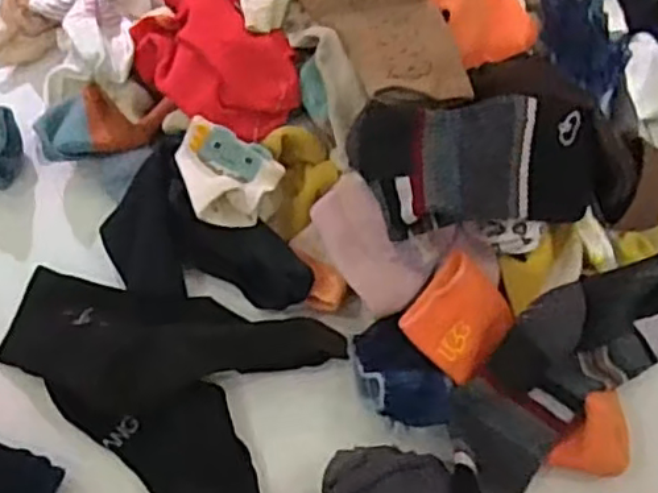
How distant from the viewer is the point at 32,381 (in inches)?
21.11

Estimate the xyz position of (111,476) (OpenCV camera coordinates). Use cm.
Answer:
(-14.5, 15.4, 51.6)

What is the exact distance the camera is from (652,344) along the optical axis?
56.8 centimetres

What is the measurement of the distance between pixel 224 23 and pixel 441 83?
15.5 cm

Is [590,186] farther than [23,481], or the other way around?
[590,186]

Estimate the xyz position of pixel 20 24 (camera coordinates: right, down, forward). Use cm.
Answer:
(-25.8, -18.6, 63.7)

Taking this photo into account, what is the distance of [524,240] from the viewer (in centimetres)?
53.7

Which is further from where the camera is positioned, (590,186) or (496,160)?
(590,186)

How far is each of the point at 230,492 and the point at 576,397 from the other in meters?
0.23

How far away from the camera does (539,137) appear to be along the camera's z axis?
0.53 metres

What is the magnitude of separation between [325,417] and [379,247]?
0.400 feet

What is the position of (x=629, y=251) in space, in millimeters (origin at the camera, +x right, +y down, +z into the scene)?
(213, 3, 595)

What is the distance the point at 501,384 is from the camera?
529 millimetres

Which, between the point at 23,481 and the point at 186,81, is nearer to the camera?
the point at 23,481

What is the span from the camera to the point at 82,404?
52.9 cm

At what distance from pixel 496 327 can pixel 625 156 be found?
0.14 meters

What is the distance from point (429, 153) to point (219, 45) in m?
0.16

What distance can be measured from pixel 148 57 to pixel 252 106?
10.0 cm

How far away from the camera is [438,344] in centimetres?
52.3

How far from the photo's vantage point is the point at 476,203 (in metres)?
0.51

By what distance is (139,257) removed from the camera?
0.56 m
